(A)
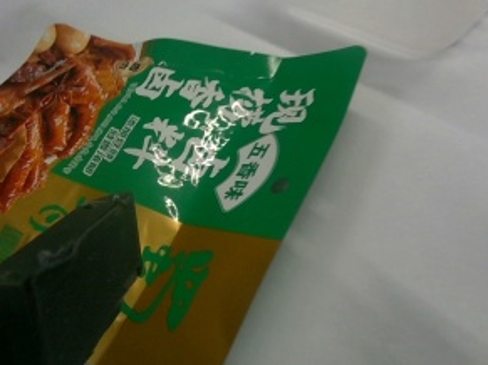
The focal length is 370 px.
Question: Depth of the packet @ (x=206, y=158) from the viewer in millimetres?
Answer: The depth is 170 mm.

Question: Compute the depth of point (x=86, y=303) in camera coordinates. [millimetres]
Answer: I'd estimate 70 mm.

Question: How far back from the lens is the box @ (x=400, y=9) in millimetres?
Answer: Around 186 mm.

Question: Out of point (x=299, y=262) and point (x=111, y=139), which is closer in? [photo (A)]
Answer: point (x=299, y=262)

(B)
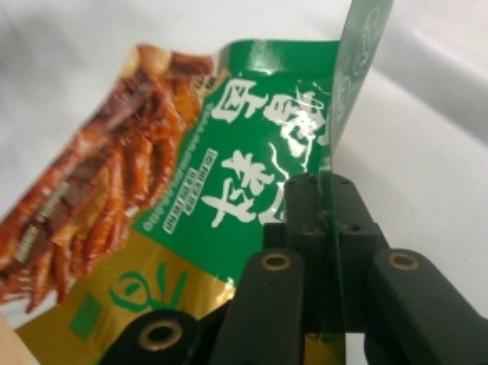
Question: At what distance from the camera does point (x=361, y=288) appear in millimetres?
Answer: It's 75 mm away.

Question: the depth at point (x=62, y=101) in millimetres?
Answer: About 247 mm.

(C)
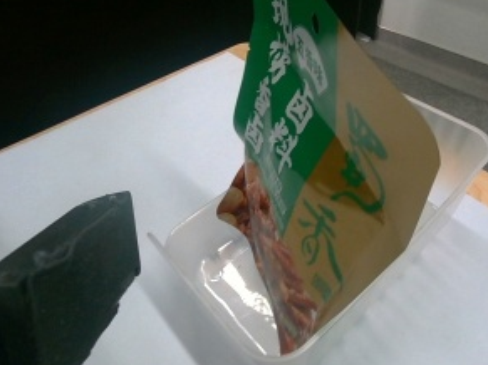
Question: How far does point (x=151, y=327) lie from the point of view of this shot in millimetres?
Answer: 292 mm or so.

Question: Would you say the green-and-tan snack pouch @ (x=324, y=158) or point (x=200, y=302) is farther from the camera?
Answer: The more distant is point (x=200, y=302).

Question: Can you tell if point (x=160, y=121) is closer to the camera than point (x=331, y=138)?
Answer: No.

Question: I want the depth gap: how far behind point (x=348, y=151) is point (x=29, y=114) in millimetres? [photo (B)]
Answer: That's about 75 mm.

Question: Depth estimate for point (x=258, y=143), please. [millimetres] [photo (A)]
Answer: Point (x=258, y=143) sits about 162 mm away.

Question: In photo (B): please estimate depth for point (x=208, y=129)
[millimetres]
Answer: The camera is 193 mm from point (x=208, y=129).

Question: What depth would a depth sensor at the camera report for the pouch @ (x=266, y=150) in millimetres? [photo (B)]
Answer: Depth: 182 mm.

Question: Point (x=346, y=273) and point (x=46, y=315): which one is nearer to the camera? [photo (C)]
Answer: It's point (x=46, y=315).

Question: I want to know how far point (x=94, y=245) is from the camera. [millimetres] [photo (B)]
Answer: It's about 175 mm away.

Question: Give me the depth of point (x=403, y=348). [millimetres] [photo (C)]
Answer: Depth: 250 mm.

